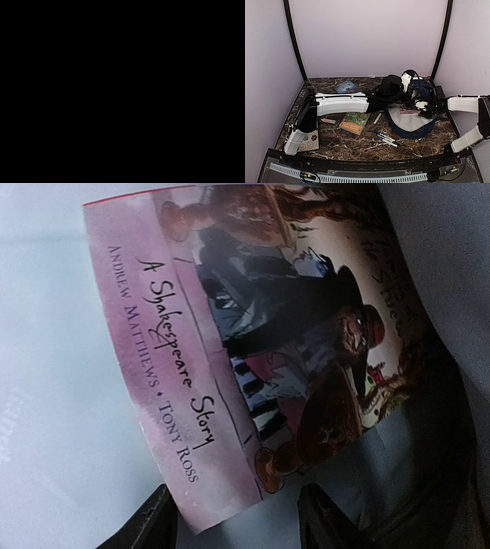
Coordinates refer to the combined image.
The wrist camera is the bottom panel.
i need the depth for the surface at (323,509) 7.3 cm
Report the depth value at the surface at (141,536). 6.0 cm
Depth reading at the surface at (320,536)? 7.1 cm
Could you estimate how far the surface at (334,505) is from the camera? 7.4 cm
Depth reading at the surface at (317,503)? 7.7 cm
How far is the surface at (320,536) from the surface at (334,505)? 1.2 cm
